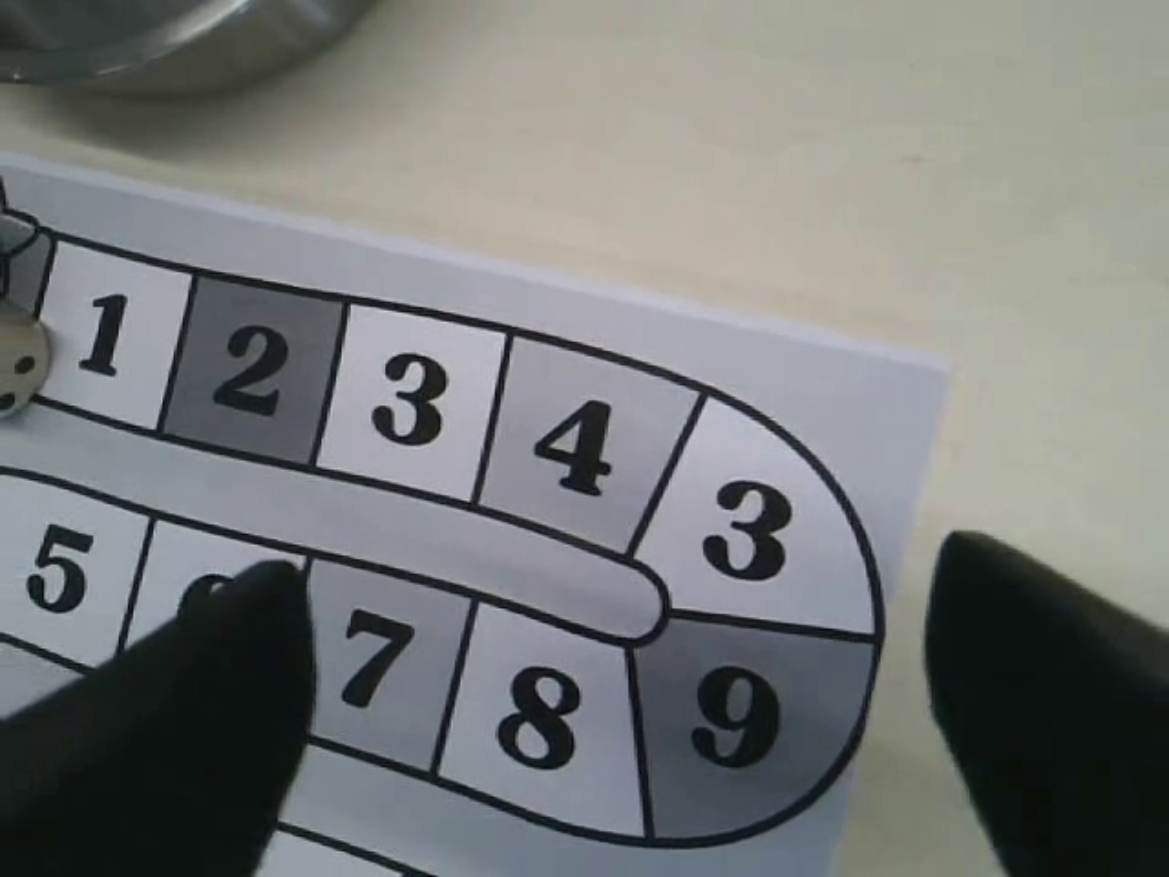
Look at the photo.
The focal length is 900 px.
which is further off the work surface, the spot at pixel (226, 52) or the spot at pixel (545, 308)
spot at pixel (226, 52)

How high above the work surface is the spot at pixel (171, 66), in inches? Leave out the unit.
1.5

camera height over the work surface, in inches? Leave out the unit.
8.5

